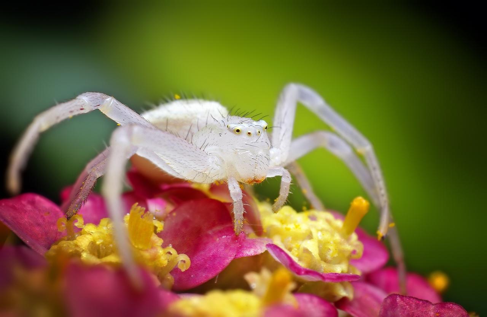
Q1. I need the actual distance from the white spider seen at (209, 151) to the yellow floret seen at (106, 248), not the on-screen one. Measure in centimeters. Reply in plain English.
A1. 0.6 cm

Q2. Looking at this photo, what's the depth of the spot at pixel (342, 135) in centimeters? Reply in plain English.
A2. Its depth is about 3.5 cm.

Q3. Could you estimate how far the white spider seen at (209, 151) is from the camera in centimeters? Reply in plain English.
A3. It's about 3.0 cm away.

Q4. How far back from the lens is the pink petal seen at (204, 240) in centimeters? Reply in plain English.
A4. About 2.8 cm.

